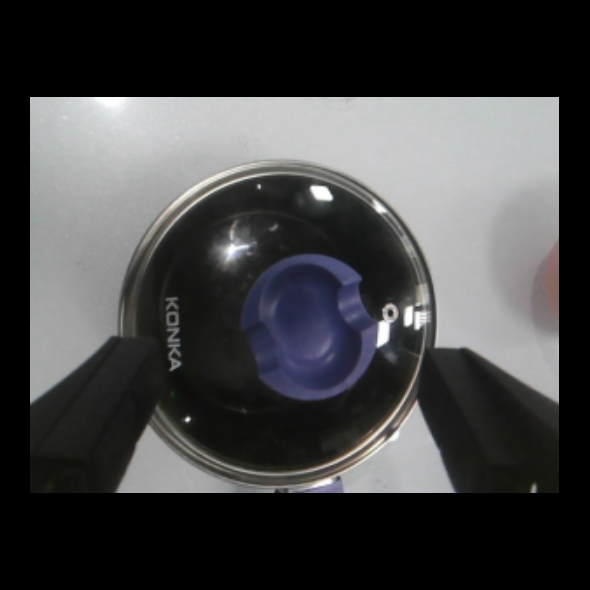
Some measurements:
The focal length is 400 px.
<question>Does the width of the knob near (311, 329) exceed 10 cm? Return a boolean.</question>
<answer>false</answer>
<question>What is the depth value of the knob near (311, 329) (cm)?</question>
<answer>roughly 17.8 cm</answer>
